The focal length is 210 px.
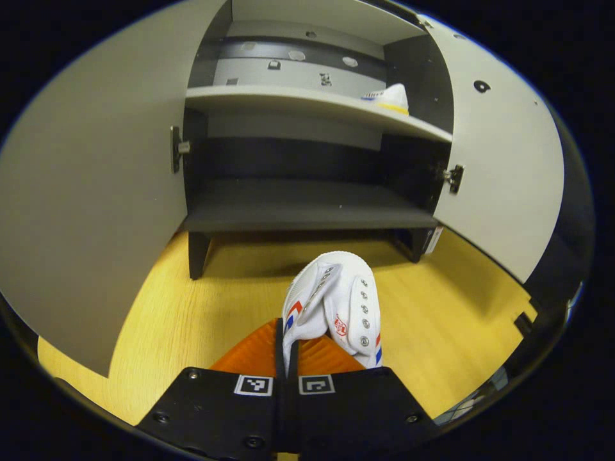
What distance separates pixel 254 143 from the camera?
1.405 ft

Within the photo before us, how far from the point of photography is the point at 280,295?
301 millimetres

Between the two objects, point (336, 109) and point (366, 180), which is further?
point (366, 180)

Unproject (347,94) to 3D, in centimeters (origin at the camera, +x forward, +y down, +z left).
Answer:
(43.5, -41.9, -12.2)

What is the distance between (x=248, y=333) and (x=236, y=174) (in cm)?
40.5

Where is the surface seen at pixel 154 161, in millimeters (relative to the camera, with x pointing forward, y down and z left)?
(129, -69, 128)

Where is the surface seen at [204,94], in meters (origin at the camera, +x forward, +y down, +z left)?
(0.157, -0.174, 0.109)

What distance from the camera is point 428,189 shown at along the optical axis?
37.0cm

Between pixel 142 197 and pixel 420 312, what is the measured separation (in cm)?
41.0

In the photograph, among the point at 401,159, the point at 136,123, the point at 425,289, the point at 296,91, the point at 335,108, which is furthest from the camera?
the point at 401,159

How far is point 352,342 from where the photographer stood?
111 millimetres

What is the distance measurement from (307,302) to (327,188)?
0.34 metres

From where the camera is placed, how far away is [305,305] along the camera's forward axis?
0.431 ft

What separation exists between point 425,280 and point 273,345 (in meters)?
0.38

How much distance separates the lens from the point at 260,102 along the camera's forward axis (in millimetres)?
224

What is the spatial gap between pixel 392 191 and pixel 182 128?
1.583 ft

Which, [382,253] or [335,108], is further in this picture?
[382,253]

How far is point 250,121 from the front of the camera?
394mm

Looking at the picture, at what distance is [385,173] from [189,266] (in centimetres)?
53.1

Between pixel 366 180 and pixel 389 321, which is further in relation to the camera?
pixel 366 180

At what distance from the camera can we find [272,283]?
1.059ft

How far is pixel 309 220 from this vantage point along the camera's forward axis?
0.27 metres

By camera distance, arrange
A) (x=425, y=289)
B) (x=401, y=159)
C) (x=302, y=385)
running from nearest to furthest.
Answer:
(x=302, y=385) < (x=425, y=289) < (x=401, y=159)
